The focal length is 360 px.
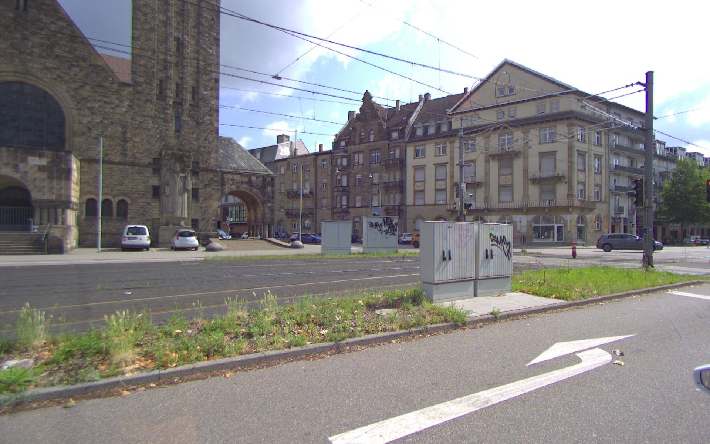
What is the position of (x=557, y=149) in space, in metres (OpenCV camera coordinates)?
(25.20, -9.14, 45.95)

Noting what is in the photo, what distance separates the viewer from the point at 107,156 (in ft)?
97.4

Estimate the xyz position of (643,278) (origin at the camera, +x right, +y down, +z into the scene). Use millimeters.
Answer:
(7098, 1270, 9033)

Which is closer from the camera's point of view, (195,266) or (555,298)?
(555,298)

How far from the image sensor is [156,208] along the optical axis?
103 feet

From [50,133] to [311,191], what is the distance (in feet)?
142

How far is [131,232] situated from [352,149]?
4264cm

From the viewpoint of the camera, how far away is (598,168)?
1917 inches

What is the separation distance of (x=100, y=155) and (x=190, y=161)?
30.5ft

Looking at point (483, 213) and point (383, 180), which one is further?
point (383, 180)

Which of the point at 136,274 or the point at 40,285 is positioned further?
the point at 136,274

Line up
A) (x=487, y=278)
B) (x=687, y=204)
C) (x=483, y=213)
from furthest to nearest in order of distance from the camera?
(x=687, y=204)
(x=483, y=213)
(x=487, y=278)

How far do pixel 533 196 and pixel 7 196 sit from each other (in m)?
52.7

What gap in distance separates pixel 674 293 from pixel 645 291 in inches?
23.5

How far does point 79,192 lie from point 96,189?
1.13 m

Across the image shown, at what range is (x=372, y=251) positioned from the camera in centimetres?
1973

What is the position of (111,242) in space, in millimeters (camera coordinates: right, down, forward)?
(-20107, 1407, 29734)

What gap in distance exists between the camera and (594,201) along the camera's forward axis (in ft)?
158

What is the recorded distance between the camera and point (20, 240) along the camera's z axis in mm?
23038

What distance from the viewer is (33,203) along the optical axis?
80.8 feet

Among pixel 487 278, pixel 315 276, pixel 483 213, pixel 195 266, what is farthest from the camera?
pixel 483 213

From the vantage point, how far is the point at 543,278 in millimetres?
8587

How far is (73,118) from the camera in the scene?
28.6 m
